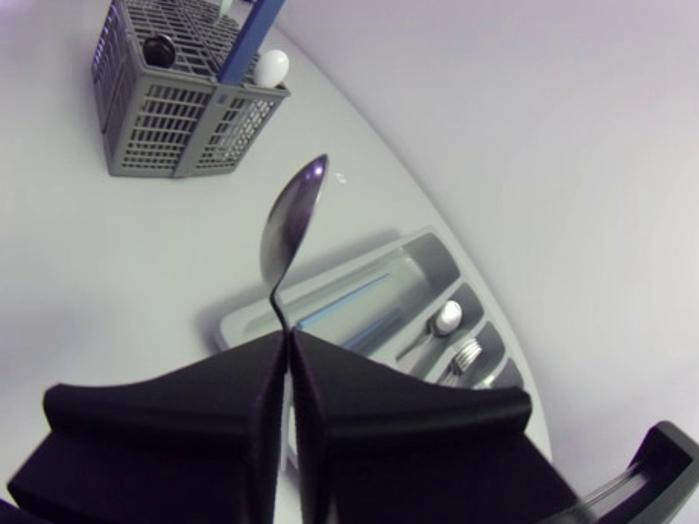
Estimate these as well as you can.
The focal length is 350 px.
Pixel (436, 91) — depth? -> 0.654 meters
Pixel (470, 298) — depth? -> 0.471 meters
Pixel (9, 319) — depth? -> 0.140 meters
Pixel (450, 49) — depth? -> 0.606 meters
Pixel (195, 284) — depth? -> 0.261 meters
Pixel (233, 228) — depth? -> 0.321 meters
